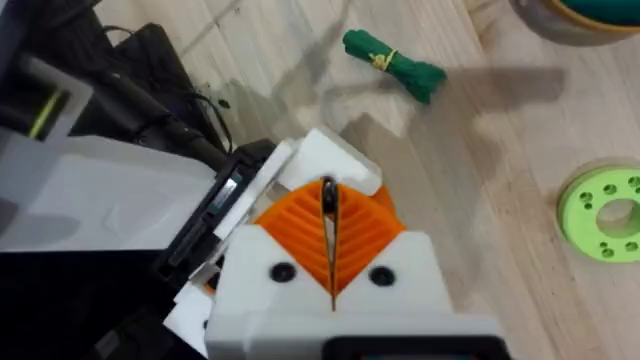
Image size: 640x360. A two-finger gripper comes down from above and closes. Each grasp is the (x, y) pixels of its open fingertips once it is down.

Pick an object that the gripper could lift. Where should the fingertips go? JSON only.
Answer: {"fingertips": [[380, 83], [407, 43]]}

